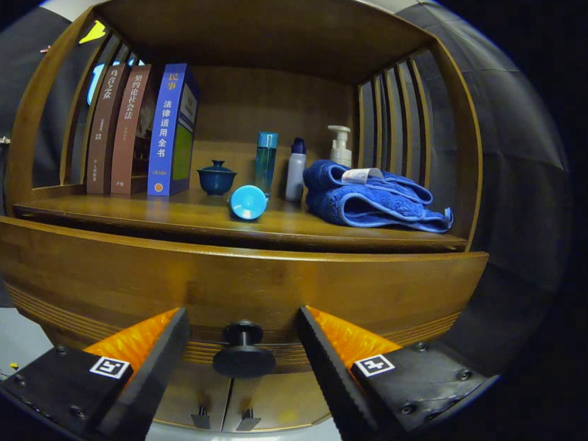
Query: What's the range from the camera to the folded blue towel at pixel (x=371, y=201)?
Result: In this image, the depth of the folded blue towel at pixel (x=371, y=201) is roughly 230mm.
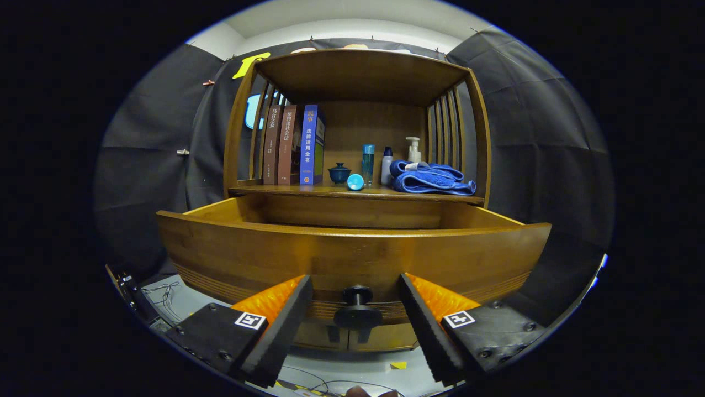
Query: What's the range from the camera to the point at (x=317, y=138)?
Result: In this image, the depth of the point at (x=317, y=138) is roughly 498mm.
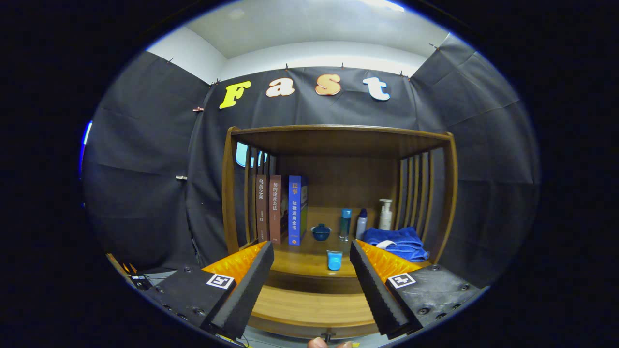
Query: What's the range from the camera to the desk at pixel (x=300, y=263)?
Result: In this image, the depth of the desk at pixel (x=300, y=263) is roughly 363mm.
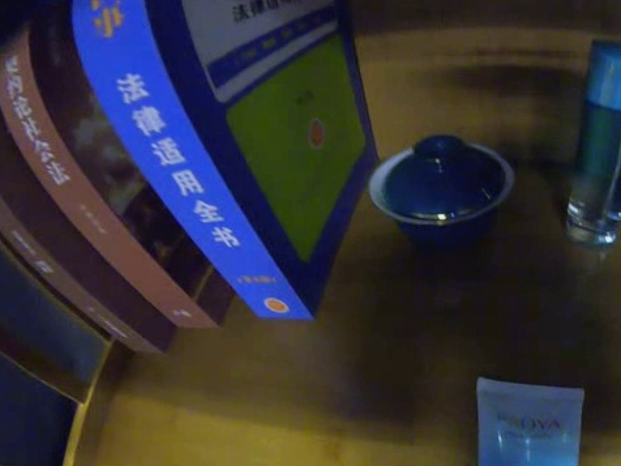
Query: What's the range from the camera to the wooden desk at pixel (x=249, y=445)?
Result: In this image, the depth of the wooden desk at pixel (x=249, y=445) is roughly 189mm.
